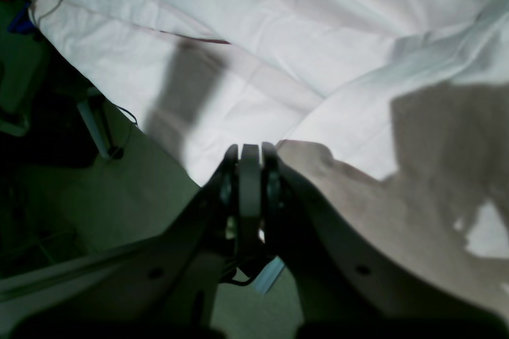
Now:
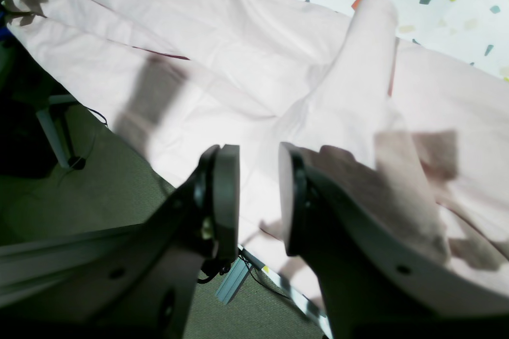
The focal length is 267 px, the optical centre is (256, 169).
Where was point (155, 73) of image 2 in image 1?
[188, 63]
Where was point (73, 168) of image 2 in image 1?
[112, 157]
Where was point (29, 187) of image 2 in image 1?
[75, 176]
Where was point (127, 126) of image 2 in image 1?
[159, 126]
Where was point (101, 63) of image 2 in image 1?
[128, 54]
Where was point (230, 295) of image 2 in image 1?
[268, 286]
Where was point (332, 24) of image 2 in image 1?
out of view
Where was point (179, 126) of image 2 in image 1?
[218, 125]
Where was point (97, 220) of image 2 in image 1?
[137, 208]
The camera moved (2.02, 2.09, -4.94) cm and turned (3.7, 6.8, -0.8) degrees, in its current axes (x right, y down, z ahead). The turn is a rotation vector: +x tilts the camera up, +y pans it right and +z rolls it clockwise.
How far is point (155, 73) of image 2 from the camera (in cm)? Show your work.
Match in image 1: (188, 63)
Lens distortion: small
With the camera's turn undone = (188, 63) rotated by (-3.7, -6.8, 0.8) degrees = (157, 78)
Shift in y = 78 − 73 = 5 px, too small to triangulate
Estimated depth ≈ 28.9 cm
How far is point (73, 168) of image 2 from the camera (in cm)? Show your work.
Match in image 1: (112, 157)
Lens distortion: small
With the camera's turn undone = (112, 157) rotated by (-3.7, -6.8, 0.8) degrees = (68, 172)
Shift in x = 68 − 73 = -5 px, too small to triangulate
Estimated depth ≈ 136.2 cm
